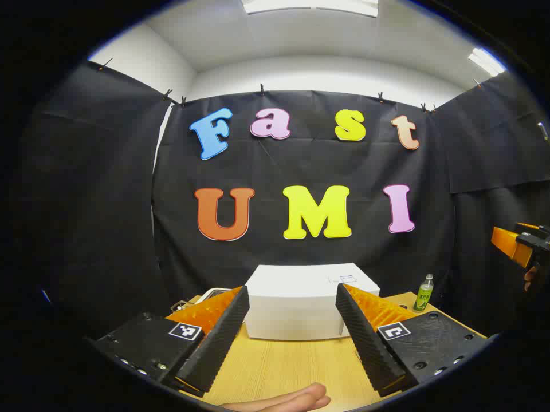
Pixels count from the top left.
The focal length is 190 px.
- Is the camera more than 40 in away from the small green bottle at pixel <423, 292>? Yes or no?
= no
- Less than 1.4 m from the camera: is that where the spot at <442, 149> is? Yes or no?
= yes
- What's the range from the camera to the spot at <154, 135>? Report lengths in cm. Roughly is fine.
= 81
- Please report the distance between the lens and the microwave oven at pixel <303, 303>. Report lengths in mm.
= 424
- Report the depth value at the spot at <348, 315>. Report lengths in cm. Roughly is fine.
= 10
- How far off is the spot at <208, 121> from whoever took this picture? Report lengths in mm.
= 917
